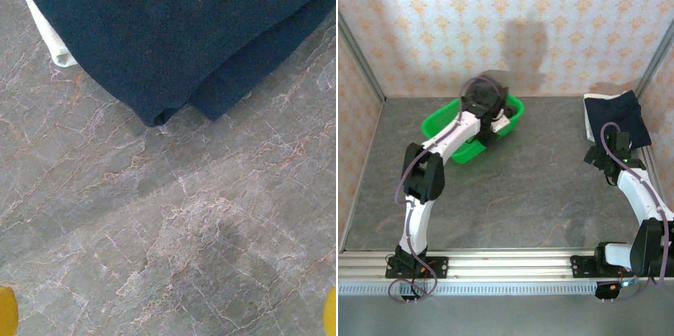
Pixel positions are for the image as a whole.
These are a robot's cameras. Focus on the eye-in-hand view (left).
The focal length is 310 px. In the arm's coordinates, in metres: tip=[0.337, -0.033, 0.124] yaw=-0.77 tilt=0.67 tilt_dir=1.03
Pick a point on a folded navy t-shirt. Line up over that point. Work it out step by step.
Folded navy t-shirt: pixel (173, 47)
Spot straight below the gripper: (200, 272)
Error right in the picture ≈ -0.004 m
Error up in the picture ≈ 0.112 m
Picture right, in the arm's axes = (cos(yaw), sin(yaw)) = (cos(-0.77), sin(-0.77)) = (0.718, -0.696)
Picture up, in the arm's axes = (-sin(yaw), cos(yaw)) = (0.696, 0.718)
Move = error right × picture right + error up × picture up = -0.004 × (0.718, -0.696) + 0.112 × (0.696, 0.718) = (0.075, 0.083) m
Goal = tip + move = (0.337, -0.033) + (0.075, 0.083) = (0.412, 0.050) m
Length of the move = √(0.075² + 0.083²) = 0.112 m
Lined up already (within 0.02 m)? 0.112 ≥ 0.02, so no
